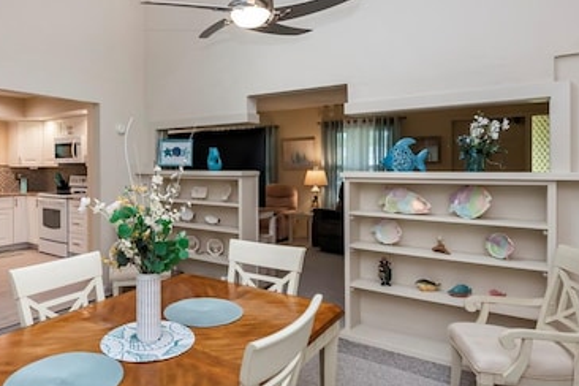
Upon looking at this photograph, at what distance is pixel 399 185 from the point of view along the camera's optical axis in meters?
3.59

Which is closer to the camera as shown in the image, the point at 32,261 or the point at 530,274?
the point at 530,274

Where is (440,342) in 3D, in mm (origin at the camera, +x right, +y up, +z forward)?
(1079, -1115, 3503)

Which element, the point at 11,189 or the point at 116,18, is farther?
the point at 11,189

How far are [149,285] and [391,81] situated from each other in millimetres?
2673

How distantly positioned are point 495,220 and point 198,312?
224cm

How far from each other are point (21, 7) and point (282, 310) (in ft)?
12.0

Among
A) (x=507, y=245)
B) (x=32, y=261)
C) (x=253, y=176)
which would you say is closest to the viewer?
(x=507, y=245)

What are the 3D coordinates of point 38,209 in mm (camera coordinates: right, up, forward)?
(-4094, -282, 6042)

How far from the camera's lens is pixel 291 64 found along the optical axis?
391 centimetres

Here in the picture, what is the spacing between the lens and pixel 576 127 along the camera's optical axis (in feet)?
10.1

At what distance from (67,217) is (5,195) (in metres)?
1.27

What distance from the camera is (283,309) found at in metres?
2.06

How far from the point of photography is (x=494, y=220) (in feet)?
10.5

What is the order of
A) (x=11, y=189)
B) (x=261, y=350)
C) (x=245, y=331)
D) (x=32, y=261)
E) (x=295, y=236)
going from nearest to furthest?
(x=261, y=350) < (x=245, y=331) < (x=32, y=261) < (x=11, y=189) < (x=295, y=236)

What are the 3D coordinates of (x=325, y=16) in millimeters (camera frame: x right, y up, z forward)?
(281, 1573, 3698)

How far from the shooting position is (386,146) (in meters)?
7.54

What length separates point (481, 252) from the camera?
11.2 feet

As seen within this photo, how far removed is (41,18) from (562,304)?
467 cm

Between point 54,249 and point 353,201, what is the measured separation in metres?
4.75

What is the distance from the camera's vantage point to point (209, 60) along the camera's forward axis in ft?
14.3

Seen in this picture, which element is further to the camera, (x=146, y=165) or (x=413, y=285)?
(x=146, y=165)

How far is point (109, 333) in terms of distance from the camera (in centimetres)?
162
